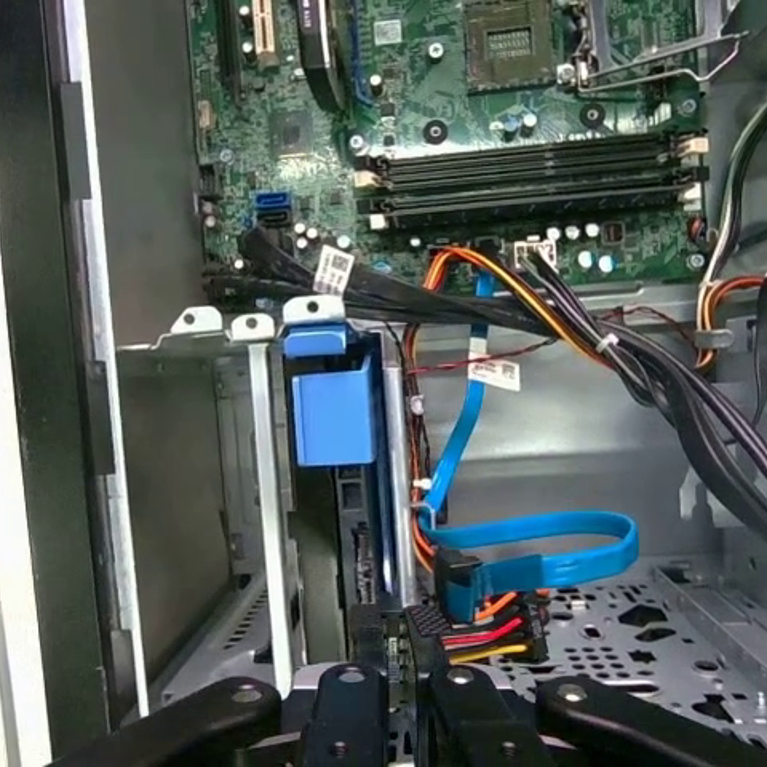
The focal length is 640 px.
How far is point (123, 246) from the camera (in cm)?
22.5
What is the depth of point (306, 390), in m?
0.181
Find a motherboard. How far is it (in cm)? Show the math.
Pixel: (381, 128)
Edges: (198, 142), (705, 142)
Size in pixels = 705 - 198 = 507 px
Physical size ≈ 24.1 cm
Depth = focal length × physical size / size in pixels = 640 × 24.1 / 507 = 30.4 cm
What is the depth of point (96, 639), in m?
0.174
